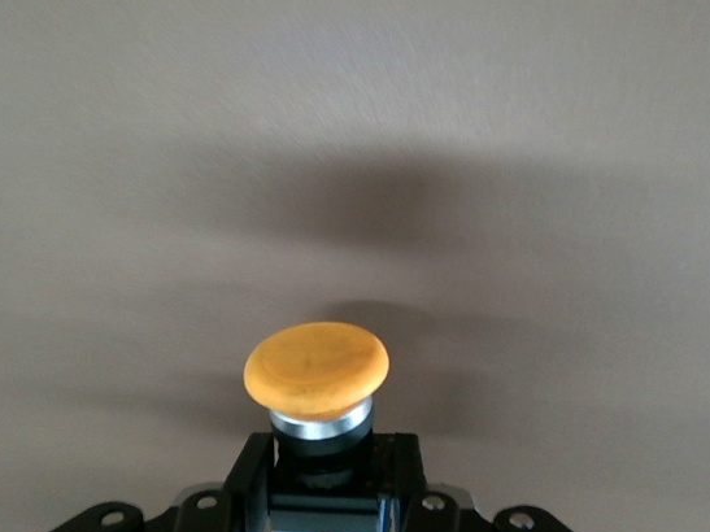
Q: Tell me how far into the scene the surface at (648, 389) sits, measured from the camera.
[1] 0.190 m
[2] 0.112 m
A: 1
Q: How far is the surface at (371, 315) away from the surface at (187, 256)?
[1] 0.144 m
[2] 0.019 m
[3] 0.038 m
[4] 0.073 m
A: 4
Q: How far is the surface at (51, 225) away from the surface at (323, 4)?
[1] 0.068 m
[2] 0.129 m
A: 2
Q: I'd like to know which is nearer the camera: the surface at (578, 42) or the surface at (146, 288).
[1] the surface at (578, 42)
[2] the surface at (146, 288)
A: 1
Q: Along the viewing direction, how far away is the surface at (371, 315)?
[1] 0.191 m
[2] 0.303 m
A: 1
